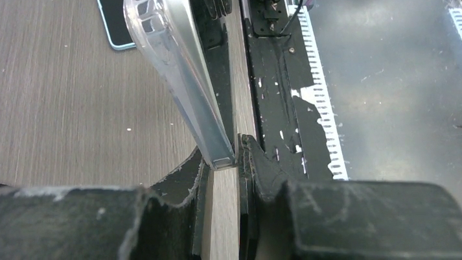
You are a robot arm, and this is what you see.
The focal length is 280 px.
[INFO] fingertip-to-phone case at (173,46) distance: 83 mm
